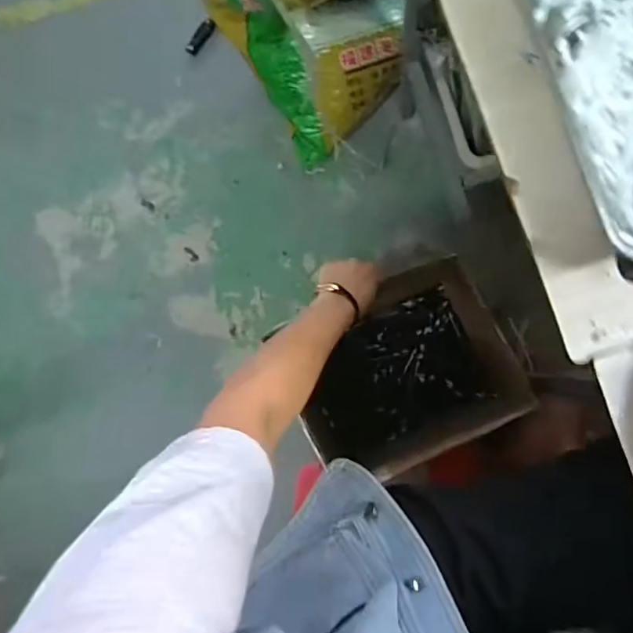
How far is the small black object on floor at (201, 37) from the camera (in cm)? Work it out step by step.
Edges: (212, 19), (189, 55)
Physical span: about 9.1 cm
Span in the image = sqrt((212 - 189)^2 + (55 - 19)^2) = 43 px
Focal length: about 510 px
Depth = focal length * physical span / span in the image = 510 * 9.1 / 43 = 107.9 cm
